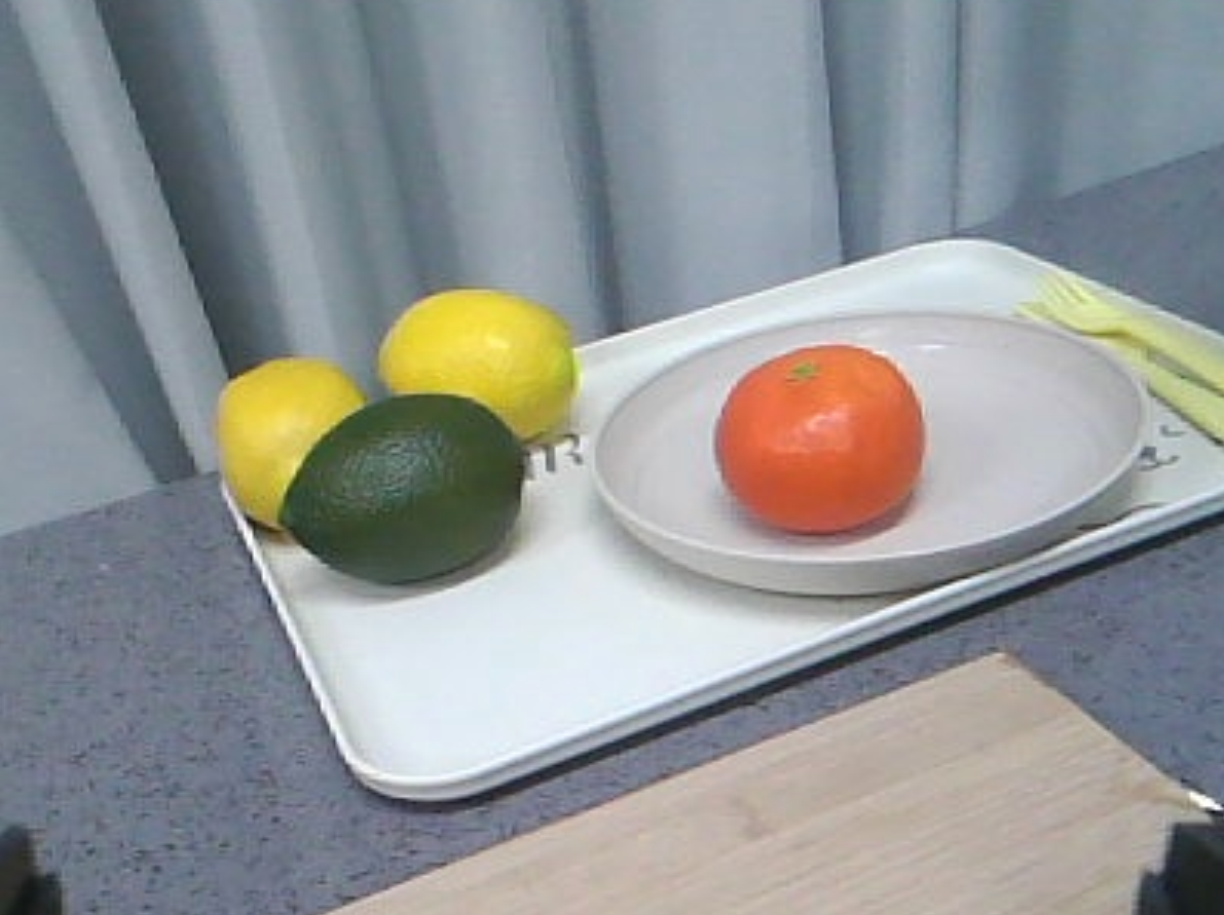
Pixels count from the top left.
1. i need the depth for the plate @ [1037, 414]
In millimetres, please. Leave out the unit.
579
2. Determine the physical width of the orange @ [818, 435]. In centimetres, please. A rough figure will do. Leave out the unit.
7
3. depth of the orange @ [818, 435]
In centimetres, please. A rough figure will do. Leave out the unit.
49
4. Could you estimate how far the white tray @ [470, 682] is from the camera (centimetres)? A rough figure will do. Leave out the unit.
49
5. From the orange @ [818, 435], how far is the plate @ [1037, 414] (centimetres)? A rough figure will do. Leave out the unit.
13
